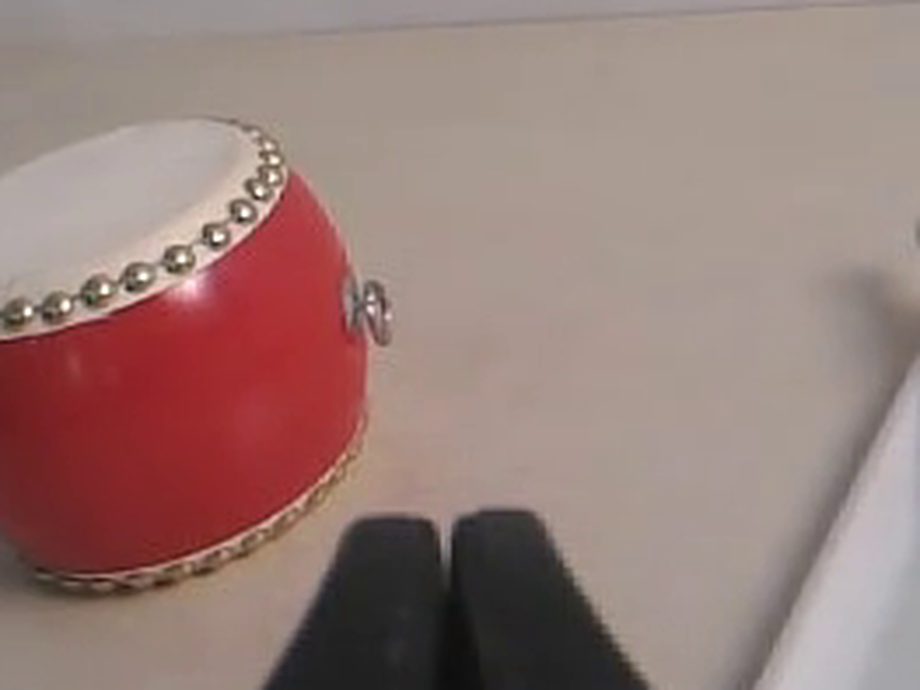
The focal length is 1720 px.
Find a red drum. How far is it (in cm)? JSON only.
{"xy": [138, 320], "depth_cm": 47.6}
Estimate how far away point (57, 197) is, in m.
0.537
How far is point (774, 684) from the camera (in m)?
0.399
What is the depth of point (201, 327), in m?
0.482
